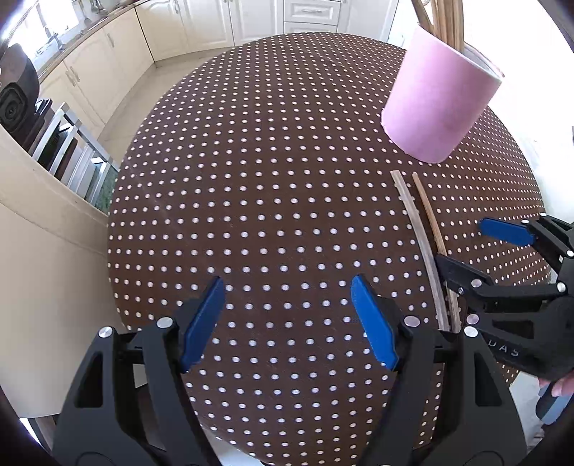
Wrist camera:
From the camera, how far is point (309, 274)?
143mm
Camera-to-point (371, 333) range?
88mm
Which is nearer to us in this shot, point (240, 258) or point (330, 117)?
point (240, 258)
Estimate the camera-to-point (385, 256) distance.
148mm
